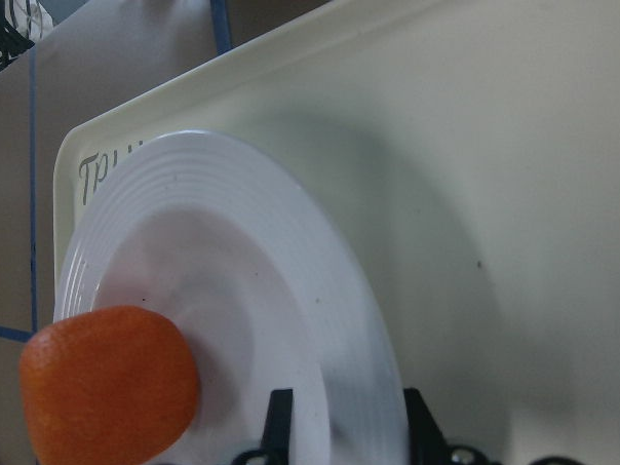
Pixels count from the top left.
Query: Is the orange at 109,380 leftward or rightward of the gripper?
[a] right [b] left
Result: b
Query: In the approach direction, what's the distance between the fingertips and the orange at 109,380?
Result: 1.9 cm
